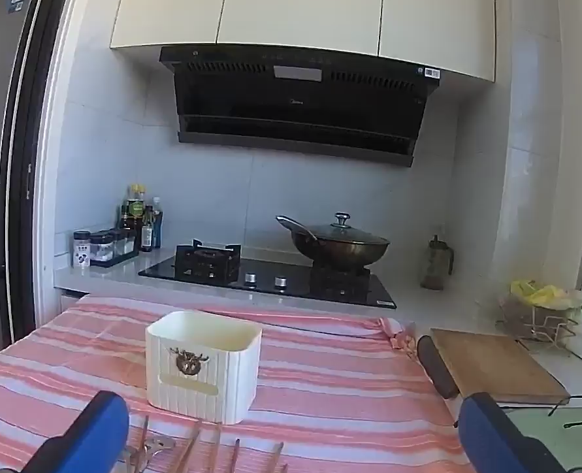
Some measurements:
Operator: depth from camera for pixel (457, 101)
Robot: 1.425 m
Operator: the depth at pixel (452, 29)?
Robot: 1.075 m
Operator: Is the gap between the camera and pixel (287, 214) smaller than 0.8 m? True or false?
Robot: false
